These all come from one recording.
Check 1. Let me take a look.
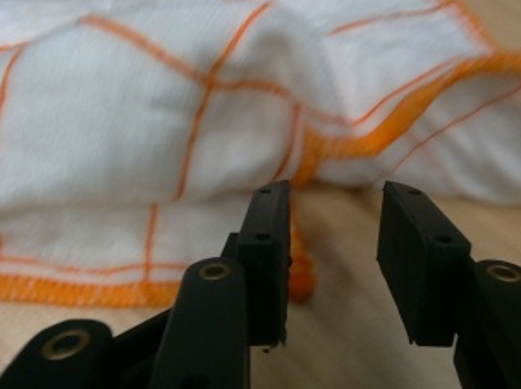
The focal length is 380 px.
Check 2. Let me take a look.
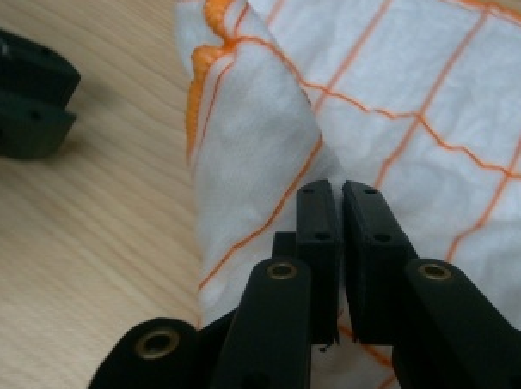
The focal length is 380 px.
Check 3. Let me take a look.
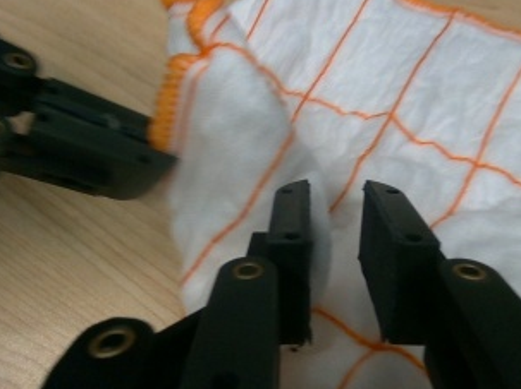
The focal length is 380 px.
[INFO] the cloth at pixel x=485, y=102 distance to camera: 170 mm.
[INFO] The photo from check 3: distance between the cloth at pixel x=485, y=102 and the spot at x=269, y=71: 107 mm.
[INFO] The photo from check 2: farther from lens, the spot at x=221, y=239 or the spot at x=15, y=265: The spot at x=15, y=265.
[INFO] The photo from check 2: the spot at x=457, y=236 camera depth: 130 mm.
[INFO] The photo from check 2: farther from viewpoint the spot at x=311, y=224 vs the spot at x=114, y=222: The spot at x=114, y=222.
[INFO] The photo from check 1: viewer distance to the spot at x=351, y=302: 116 mm.
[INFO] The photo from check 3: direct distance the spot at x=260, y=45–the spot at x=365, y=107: 66 mm.
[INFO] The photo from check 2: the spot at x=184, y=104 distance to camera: 165 mm.
